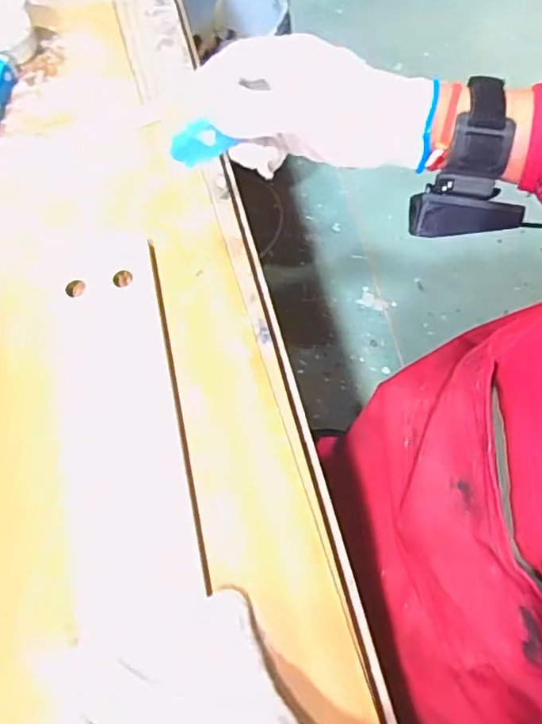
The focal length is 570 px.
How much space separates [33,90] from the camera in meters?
0.46

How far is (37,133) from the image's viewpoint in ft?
1.46

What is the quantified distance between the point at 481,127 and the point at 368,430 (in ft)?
1.07

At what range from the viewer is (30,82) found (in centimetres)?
46.2

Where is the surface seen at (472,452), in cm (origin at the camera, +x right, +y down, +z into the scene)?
(14.0, 6.2, 39.4)

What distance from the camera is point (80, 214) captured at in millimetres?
422

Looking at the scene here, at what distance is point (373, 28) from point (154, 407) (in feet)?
4.86

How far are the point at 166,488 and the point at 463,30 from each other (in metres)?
1.65

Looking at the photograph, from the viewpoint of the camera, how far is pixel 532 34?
5.043 ft

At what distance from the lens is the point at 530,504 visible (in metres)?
0.30

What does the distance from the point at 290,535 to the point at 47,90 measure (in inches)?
15.33

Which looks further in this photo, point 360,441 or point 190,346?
point 360,441

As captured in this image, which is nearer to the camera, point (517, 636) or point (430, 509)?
point (517, 636)

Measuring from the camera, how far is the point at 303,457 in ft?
1.23

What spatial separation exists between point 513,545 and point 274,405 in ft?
0.55

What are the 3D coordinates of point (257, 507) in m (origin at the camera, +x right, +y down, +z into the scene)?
(-0.008, 0.089, 0.360)

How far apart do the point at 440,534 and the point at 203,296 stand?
0.796 ft

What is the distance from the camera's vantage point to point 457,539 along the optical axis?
40.9 cm

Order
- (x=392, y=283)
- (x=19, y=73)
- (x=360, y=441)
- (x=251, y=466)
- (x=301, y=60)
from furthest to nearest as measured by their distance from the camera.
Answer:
1. (x=392, y=283)
2. (x=360, y=441)
3. (x=19, y=73)
4. (x=251, y=466)
5. (x=301, y=60)

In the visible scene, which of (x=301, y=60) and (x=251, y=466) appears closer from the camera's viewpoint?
(x=301, y=60)

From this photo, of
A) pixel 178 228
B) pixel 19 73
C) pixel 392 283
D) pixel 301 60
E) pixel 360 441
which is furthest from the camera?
pixel 392 283

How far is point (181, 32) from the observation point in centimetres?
47.3

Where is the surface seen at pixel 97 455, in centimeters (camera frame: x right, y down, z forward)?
(-10.9, 5.8, 37.2)
